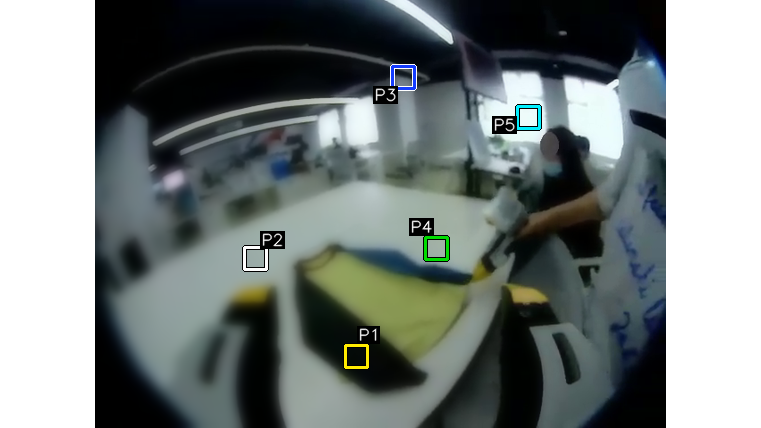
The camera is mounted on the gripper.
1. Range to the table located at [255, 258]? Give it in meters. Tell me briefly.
It's roughly 0.56 m from the lens.
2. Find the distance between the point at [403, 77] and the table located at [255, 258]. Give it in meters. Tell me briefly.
Just about 4.99 m.
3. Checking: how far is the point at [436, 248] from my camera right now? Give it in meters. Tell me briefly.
0.55 m.
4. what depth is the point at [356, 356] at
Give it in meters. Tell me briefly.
0.24 m from the camera.
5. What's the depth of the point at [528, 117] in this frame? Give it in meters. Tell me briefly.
Estimated at 3.12 m.
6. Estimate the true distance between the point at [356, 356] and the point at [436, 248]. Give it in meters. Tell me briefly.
Somewhere around 0.39 m.
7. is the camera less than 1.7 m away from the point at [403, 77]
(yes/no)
No.
